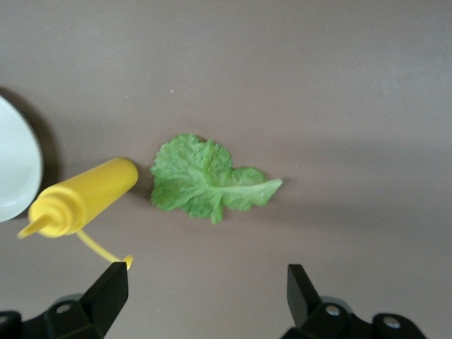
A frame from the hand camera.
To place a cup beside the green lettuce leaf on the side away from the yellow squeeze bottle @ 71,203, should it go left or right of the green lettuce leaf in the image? right
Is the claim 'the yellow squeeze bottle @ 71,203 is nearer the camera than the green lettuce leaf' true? yes
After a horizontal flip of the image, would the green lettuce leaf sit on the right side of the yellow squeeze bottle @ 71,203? no
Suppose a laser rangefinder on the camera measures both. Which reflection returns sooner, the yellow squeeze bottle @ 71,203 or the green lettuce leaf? the yellow squeeze bottle
